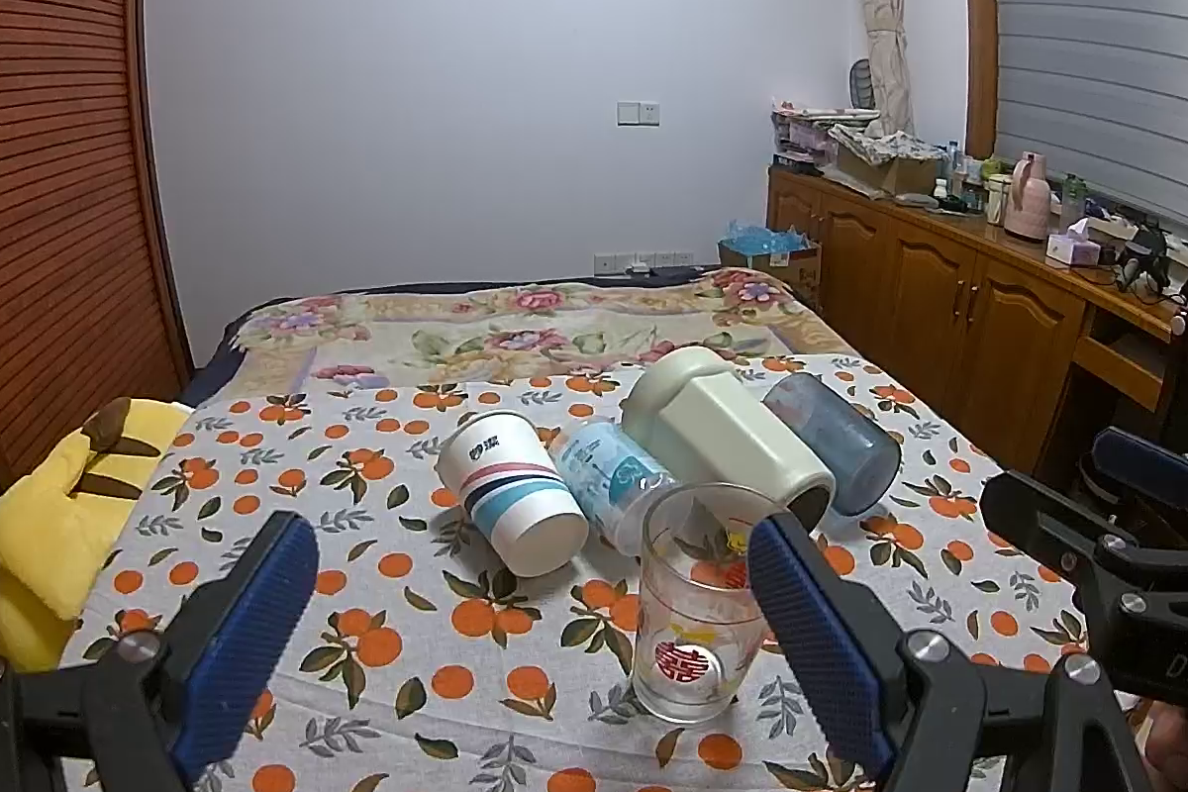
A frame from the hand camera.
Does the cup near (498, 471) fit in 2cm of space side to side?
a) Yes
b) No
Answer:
b) No
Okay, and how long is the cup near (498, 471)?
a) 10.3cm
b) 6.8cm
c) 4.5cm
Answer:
a) 10.3cm
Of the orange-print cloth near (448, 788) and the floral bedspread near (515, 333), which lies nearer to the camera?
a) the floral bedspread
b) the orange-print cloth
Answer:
b) the orange-print cloth
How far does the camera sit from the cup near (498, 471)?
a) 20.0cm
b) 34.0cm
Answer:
b) 34.0cm
